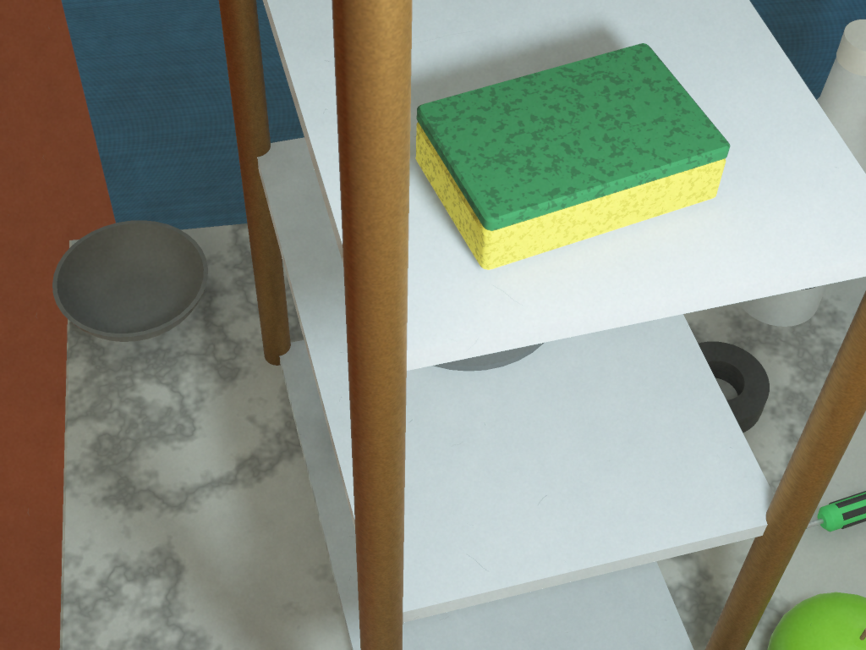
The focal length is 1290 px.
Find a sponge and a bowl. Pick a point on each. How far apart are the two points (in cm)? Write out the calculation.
Sponge: at (567, 154), depth ≈ 42.7 cm
Bowl: at (130, 280), depth ≈ 91.0 cm
Offset across the image ≈ 25.9 cm
Depth offset = 91.0 - 42.7 = 48.3 cm
Distance = √(offset across the image² + depth offset²) = √(25.9² + 48.3²) = 54.8 cm
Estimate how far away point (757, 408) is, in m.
0.837
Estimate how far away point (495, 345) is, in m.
0.418
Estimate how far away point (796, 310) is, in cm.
89.0
